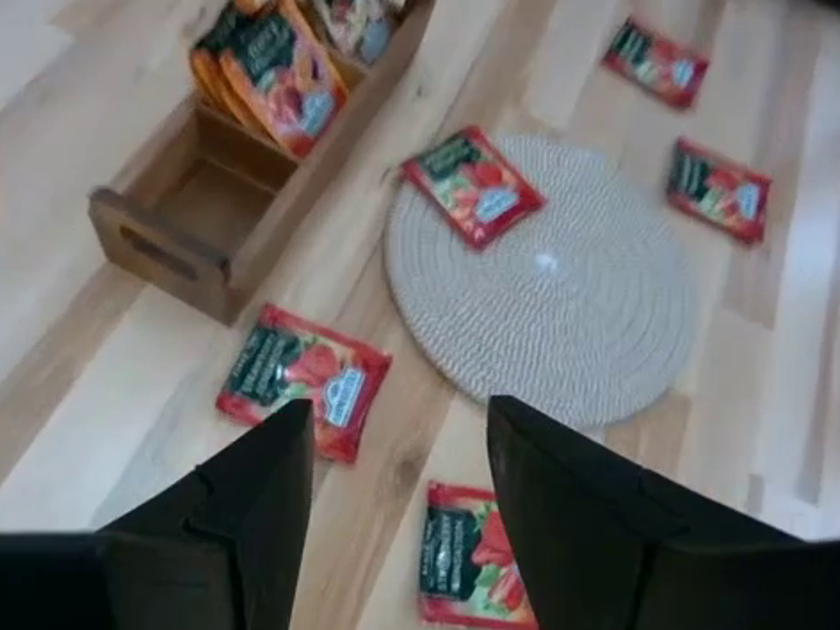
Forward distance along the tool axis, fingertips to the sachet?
~176 millimetres
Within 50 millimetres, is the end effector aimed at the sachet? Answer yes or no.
no
